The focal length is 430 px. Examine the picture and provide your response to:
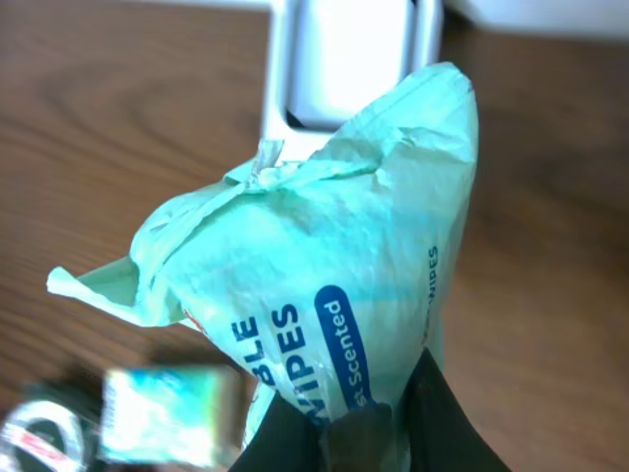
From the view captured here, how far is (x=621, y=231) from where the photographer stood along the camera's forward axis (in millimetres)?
239

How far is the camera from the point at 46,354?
32.0 centimetres

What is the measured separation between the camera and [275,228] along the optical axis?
0.070 metres

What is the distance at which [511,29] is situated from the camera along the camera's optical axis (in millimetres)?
289

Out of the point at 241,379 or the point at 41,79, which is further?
the point at 41,79

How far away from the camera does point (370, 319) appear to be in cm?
6.9

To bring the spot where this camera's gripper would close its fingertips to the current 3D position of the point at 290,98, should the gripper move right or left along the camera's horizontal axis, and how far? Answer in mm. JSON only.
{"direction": "left", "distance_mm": 21}

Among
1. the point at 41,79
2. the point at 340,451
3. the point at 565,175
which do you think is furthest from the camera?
the point at 41,79

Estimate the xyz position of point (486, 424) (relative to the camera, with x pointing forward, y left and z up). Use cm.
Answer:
(23.5, -9.8, -10.7)

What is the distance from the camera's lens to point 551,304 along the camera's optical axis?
24.0cm

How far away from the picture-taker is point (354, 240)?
0.229 feet

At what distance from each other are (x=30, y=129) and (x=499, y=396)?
0.417 m

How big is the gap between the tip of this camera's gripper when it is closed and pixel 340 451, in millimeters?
33

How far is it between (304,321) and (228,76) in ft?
1.027

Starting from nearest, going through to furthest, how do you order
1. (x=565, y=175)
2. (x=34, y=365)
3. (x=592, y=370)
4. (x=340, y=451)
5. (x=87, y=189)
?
(x=340, y=451) < (x=592, y=370) < (x=565, y=175) < (x=34, y=365) < (x=87, y=189)

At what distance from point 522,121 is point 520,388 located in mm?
169

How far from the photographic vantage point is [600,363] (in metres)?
0.226

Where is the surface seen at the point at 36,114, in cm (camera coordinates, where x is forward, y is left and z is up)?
(38.0, 23.7, 10.4)

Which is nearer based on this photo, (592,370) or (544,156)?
(592,370)

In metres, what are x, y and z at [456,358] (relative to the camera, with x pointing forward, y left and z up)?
(0.247, -0.085, -0.073)

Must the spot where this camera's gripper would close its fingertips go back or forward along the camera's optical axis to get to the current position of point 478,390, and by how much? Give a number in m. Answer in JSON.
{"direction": "forward", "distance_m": 0.145}

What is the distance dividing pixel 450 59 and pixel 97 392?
0.338 metres

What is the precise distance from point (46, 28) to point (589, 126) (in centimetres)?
46.2

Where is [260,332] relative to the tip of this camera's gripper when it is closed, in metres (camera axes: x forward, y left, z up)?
(-0.028, 0.016, 0.019)

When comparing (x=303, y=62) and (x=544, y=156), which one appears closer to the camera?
(x=303, y=62)

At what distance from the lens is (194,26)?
362 mm
